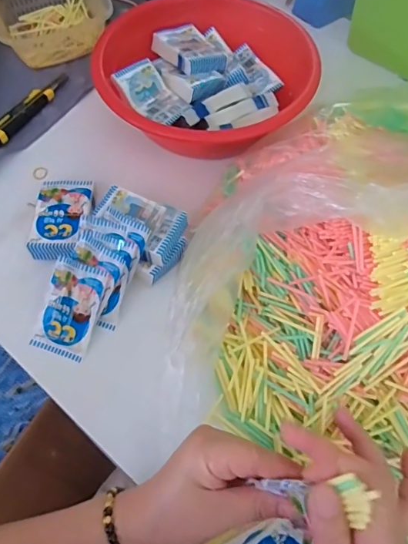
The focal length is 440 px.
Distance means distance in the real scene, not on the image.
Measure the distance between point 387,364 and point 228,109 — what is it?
1.243ft

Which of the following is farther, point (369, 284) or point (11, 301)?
point (11, 301)

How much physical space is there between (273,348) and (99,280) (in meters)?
0.203

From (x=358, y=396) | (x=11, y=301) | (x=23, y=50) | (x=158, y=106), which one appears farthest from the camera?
(x=23, y=50)

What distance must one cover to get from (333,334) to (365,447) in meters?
0.175

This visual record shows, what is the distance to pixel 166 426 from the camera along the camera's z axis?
44.4 centimetres

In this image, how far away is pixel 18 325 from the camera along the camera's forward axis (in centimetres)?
51.2

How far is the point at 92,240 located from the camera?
504mm

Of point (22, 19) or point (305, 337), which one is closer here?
point (305, 337)

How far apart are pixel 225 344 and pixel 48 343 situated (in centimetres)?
19.6

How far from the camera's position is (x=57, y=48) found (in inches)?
29.05

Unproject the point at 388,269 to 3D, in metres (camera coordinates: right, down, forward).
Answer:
(0.193, -0.003, 0.457)

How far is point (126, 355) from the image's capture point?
19.30 inches

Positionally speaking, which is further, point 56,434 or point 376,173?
point 56,434

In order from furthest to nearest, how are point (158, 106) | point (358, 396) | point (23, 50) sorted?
point (23, 50) → point (158, 106) → point (358, 396)

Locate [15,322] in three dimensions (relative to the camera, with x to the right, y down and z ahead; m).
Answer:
(-0.214, 0.057, 0.514)

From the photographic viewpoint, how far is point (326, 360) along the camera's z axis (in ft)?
1.491

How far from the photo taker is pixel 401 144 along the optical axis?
46.1cm

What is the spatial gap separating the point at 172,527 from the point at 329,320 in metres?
0.243

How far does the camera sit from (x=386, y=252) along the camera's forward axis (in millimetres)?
456

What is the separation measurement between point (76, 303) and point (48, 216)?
0.134 metres

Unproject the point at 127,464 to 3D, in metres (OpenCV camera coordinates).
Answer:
(-0.073, 0.183, 0.435)

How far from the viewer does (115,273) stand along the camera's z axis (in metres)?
0.496
